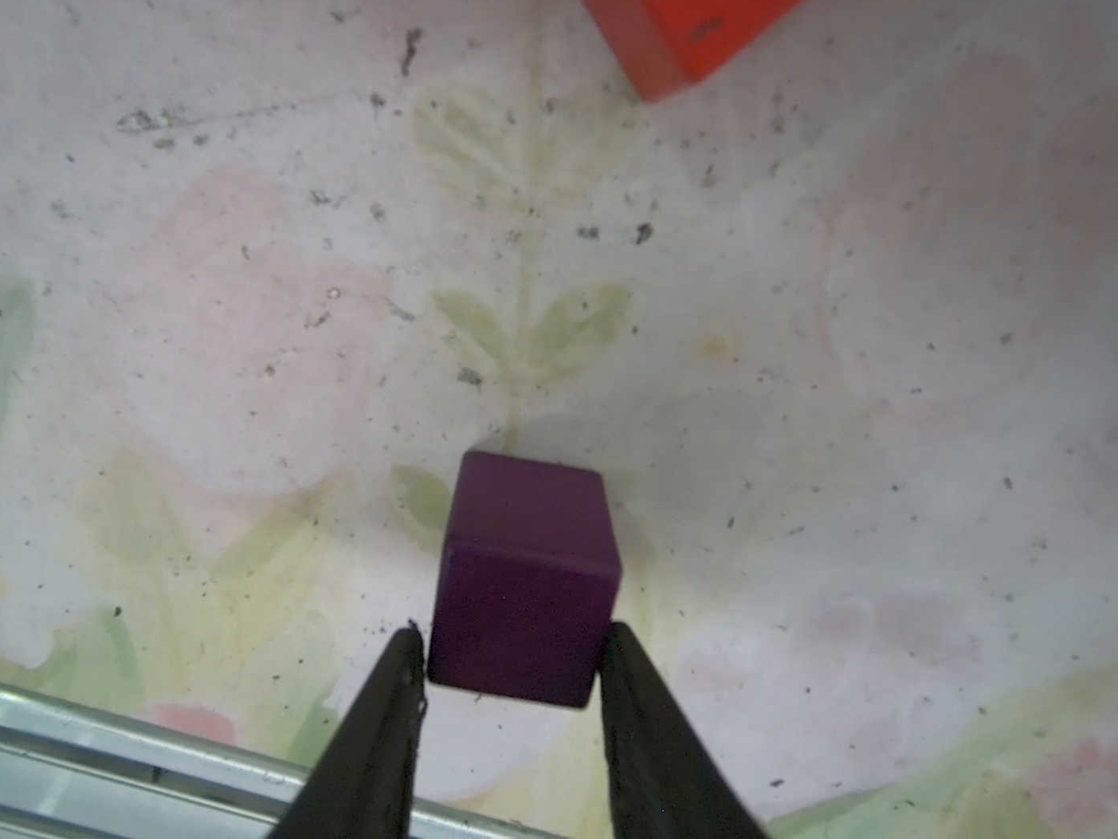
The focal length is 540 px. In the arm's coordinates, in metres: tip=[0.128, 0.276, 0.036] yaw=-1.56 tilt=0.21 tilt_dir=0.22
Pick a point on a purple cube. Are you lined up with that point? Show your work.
Purple cube: at (531, 571)
Going straight down, the gripper lands at: (508, 659)
Gap right in the image: about 0.003 m
Gap up in the image: about 0.020 m
Image right, in the arm's axes = (cos(yaw), sin(yaw)) = (cos(-1.56), sin(-1.56)) = (0.011, -1.000)
Image up, in the arm's axes = (-sin(yaw), cos(yaw)) = (1.000, 0.011)
Move = gap right * image right + gap up * image up = 0.003 * (0.011, -1.000) + 0.020 * (1.000, 0.011) = (0.020, -0.003) m
New position = tip + move = (0.128, 0.276) + (0.020, -0.003) = (0.148, 0.273) m
Distance to move = sqrt(0.020^2 + (-0.003)^2) = 0.02022 m
Lined up (within 0.02 m)? 0.02022 >= 0.02, so no
